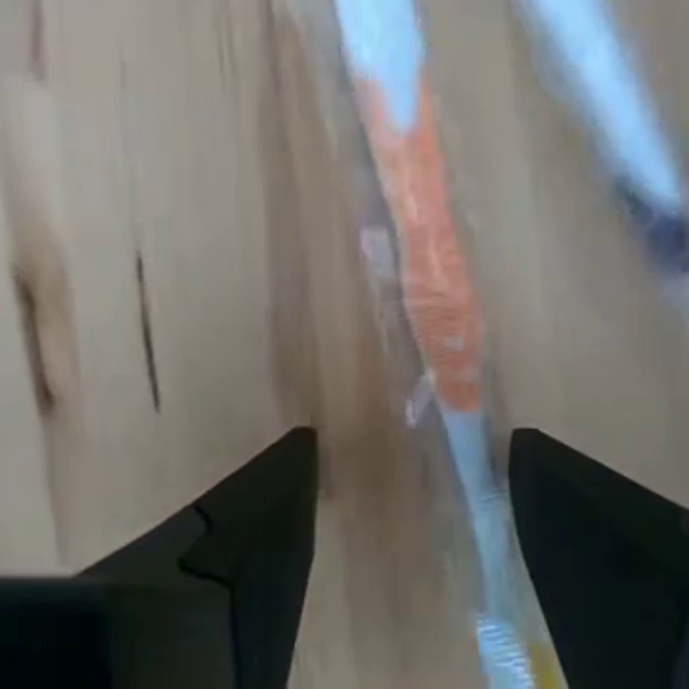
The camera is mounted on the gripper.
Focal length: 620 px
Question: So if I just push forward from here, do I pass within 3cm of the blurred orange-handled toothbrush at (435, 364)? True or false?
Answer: true

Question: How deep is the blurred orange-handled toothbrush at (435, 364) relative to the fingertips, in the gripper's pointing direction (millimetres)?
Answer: Approx. 9mm.

